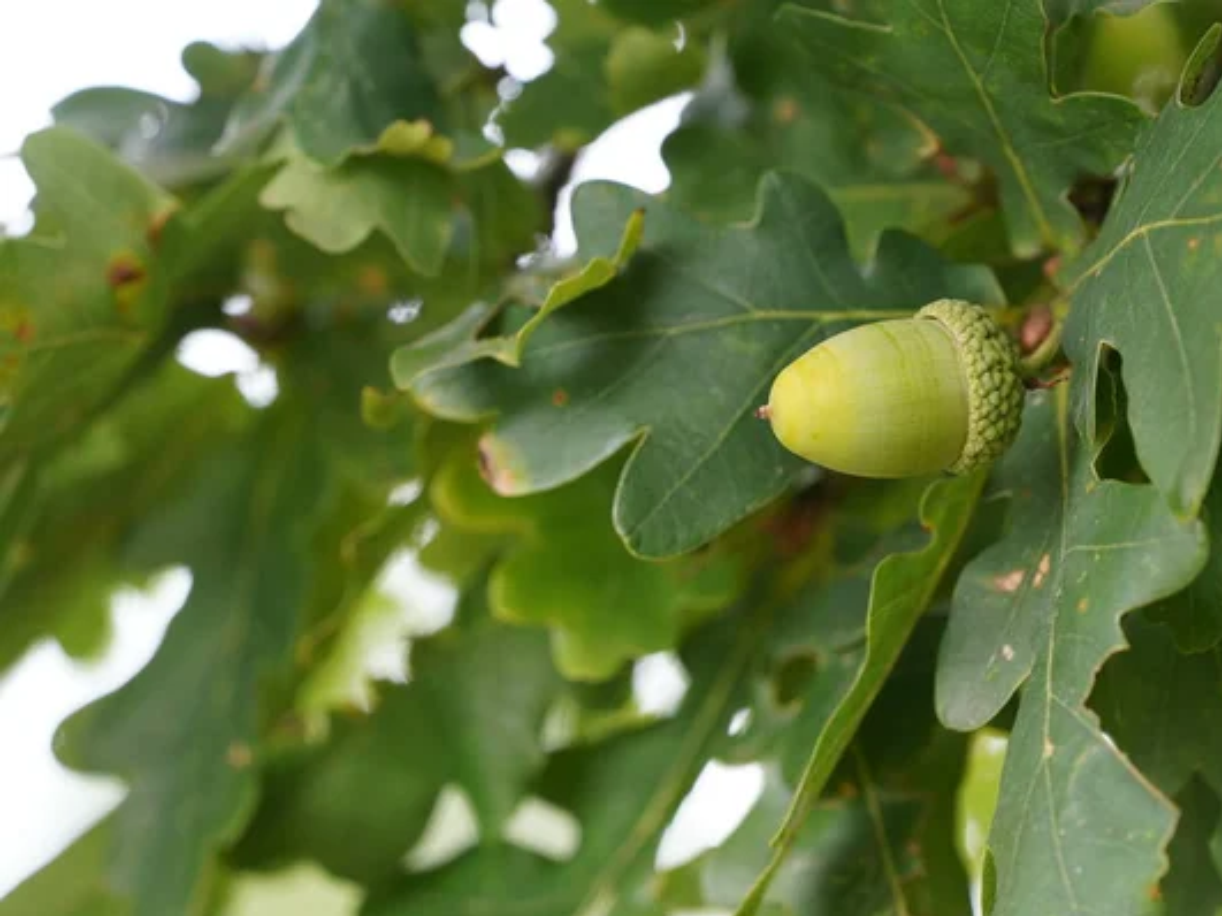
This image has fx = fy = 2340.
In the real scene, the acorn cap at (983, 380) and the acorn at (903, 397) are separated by 10 mm, point to point.
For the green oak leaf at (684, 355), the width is 54 mm.
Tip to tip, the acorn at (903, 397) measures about 27 mm.
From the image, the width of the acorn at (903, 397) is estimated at 16 mm.
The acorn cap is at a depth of 243 mm.
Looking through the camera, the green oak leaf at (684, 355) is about 264 mm away.
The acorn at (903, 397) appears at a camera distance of 238 mm.
